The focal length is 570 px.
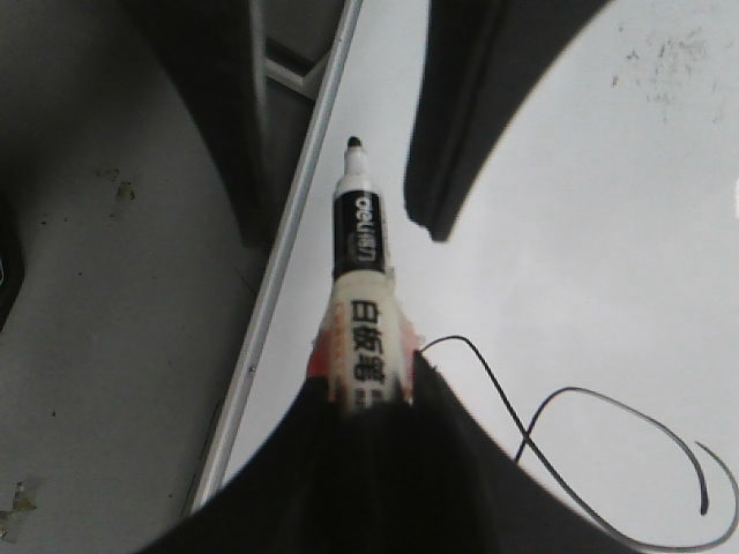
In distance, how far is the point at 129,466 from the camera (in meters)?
0.986

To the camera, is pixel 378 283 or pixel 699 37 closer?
pixel 378 283

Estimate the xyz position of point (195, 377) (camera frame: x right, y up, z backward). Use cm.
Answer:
(-31.5, -21.2, -105.7)

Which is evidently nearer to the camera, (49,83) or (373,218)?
(373,218)

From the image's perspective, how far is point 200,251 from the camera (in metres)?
1.094

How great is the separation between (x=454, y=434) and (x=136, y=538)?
107.5 cm

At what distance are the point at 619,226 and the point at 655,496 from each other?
14.4 centimetres

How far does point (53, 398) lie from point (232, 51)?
101.3 centimetres

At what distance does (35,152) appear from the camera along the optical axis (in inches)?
38.64

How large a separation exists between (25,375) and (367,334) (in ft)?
3.250

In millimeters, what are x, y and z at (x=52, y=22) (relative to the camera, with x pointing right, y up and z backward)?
(-558, 430, -1021)

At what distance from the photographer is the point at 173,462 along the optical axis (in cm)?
102.0

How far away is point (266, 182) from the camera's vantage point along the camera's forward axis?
0.124 metres

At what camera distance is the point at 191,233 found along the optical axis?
109.2 centimetres

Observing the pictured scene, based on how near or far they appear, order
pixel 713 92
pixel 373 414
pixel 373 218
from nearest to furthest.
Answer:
pixel 373 414 < pixel 373 218 < pixel 713 92

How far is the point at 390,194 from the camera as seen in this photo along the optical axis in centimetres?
41.7

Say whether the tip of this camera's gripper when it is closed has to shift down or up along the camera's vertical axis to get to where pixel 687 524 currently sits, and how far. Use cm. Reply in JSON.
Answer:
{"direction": "down", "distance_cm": 8.9}

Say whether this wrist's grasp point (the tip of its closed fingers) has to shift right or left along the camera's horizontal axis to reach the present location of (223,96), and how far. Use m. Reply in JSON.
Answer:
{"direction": "left", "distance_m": 0.029}

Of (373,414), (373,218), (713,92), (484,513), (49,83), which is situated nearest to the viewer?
(484,513)

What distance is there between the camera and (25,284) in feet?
3.110

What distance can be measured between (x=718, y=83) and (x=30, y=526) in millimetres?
1072

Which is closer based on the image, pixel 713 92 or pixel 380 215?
pixel 380 215

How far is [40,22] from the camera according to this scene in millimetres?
1011

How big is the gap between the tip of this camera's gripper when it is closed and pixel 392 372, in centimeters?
1.0

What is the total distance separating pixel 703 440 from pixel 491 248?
0.152 m

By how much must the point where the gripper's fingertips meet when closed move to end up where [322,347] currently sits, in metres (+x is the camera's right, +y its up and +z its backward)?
(-0.013, 0.013, -0.014)

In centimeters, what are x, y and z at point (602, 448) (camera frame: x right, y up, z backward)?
(12.1, -9.4, -29.3)
